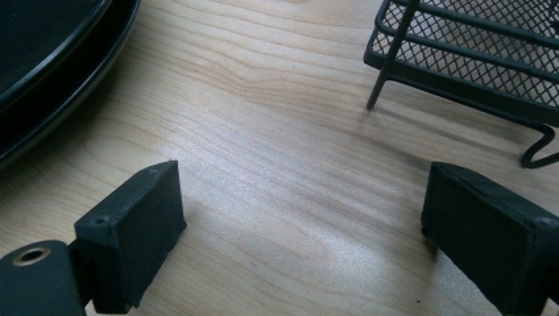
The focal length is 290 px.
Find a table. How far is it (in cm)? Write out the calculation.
Position in the image: (277, 132)
Edge pixels: (27, 157), (517, 157)
Size in pixels = 517 - 27 = 490 px
Actual size ≈ 19.1 cm
Distance = focal length * actual size / size in pixels = 290 * 19.1 / 490 = 11.3 cm
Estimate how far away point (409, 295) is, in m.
0.088
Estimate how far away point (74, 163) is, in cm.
11.0
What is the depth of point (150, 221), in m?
0.069
